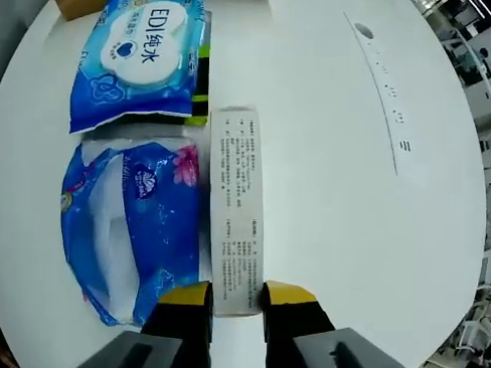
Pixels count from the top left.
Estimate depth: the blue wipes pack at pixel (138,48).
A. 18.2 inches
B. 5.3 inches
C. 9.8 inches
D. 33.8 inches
B
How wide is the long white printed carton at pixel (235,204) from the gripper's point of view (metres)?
0.027 metres
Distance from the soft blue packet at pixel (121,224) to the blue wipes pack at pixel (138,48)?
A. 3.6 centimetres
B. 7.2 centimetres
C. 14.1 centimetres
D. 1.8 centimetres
C
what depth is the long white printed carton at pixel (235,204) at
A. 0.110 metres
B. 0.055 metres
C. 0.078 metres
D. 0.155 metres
A
